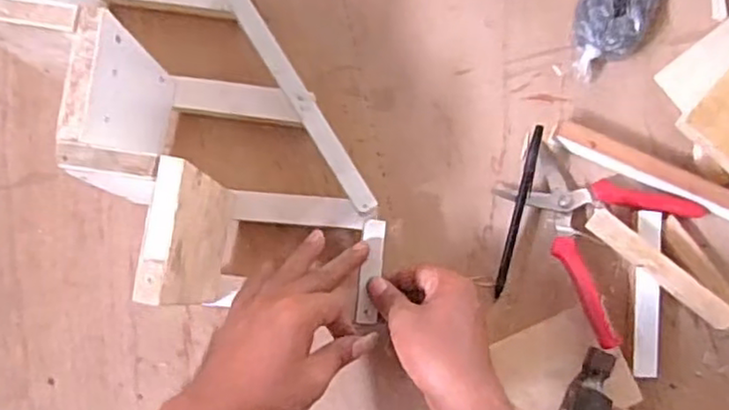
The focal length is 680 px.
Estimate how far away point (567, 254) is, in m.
0.574
